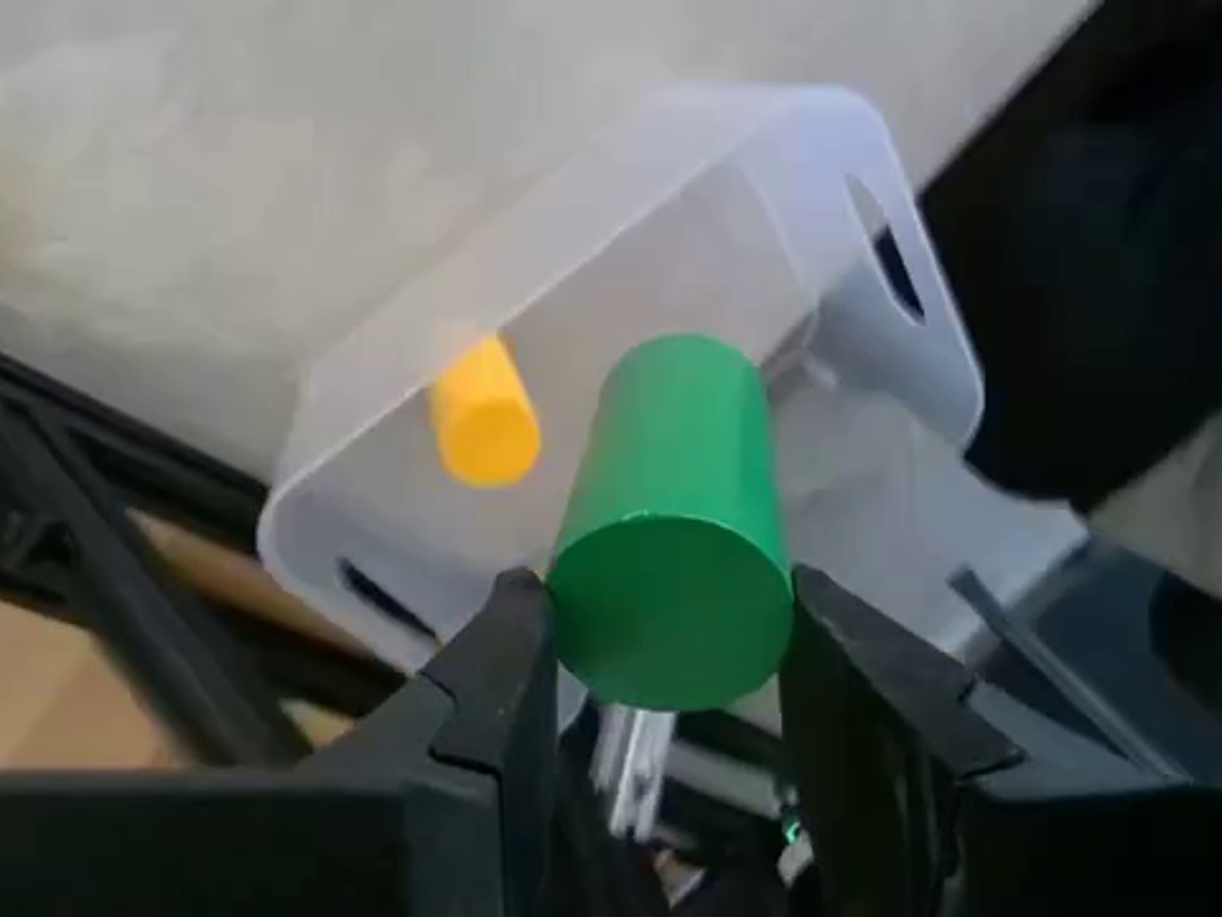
Teleop here, how wide is the green cylinder at (x=668, y=576) so I can set the jaws (millimeters)? Roughly is fine.
Answer: Around 28 millimeters across.
What depth does the camera see the green cylinder at (x=668, y=576) at (millimeters)? Roughly is fine.
Answer: That's 98 millimeters.
